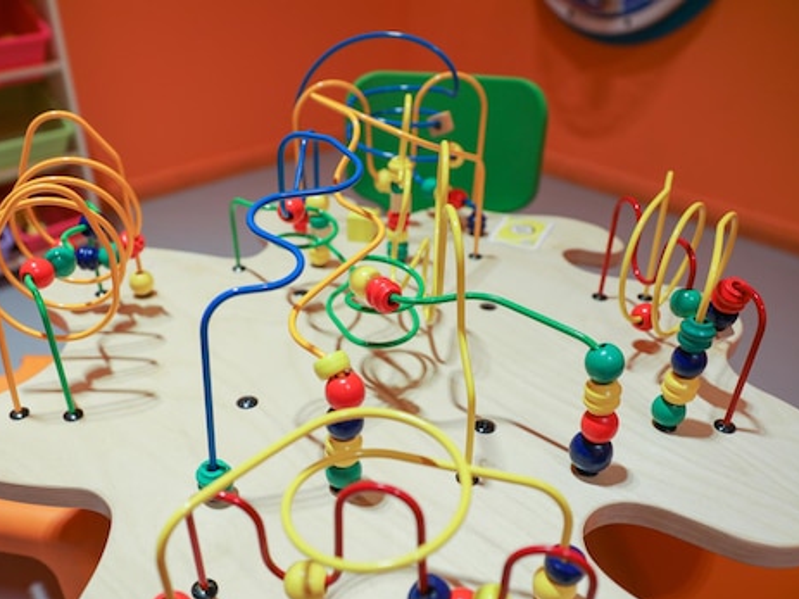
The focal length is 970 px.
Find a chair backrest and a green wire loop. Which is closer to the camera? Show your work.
Chair backrest: at (465, 114), depth: about 150.6 cm
Green wire loop: at (52, 342), depth: about 89.9 cm
Comparison: 89.9 < 150.6
Closer to the camera: green wire loop
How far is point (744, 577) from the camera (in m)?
0.949
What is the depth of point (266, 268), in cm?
115.4
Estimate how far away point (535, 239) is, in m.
1.210
